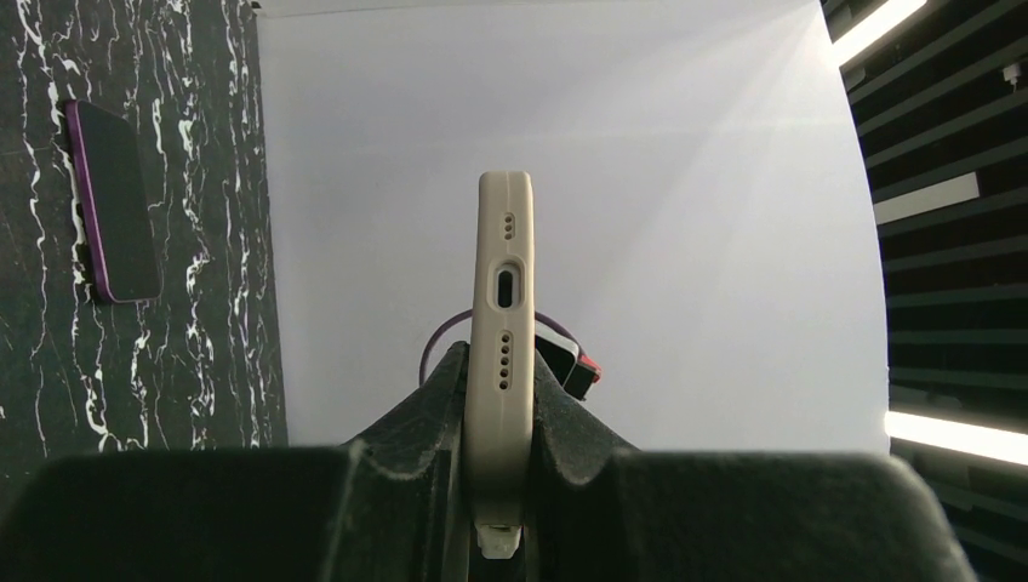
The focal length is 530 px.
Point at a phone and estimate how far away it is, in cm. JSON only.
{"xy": [104, 152], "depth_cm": 39.0}
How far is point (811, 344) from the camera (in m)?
0.832
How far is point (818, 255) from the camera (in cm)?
84.1
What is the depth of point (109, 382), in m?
0.373
